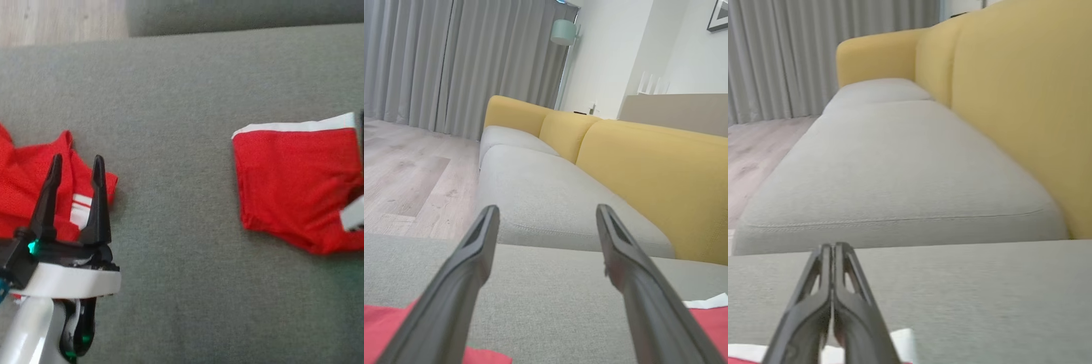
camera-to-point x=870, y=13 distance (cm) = 321.5
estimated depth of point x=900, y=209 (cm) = 52.2
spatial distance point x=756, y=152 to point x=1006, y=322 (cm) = 225.1
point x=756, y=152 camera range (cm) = 217.0
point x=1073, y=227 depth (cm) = 58.0
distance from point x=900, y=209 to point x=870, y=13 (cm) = 315.4
